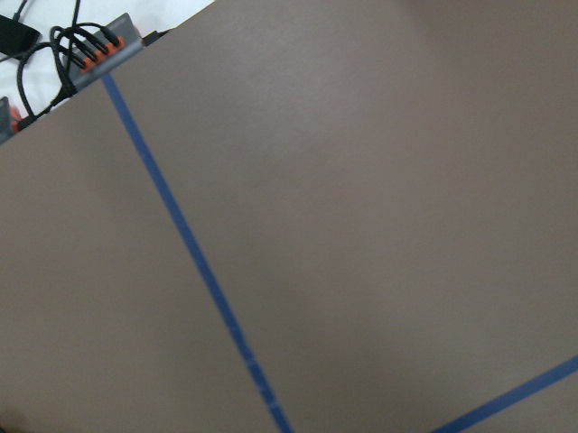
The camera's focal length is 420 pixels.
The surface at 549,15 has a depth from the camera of 328 mm.
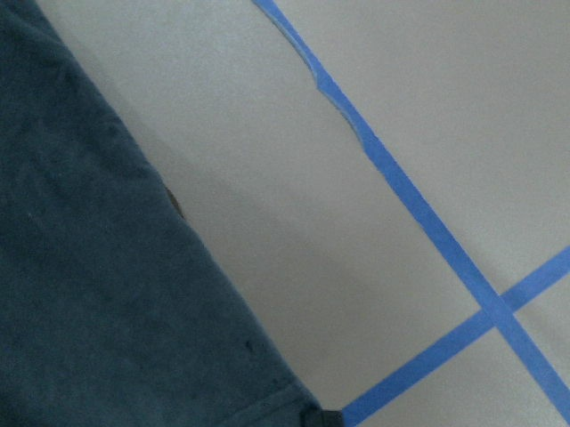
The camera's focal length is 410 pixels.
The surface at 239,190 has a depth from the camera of 214 mm.
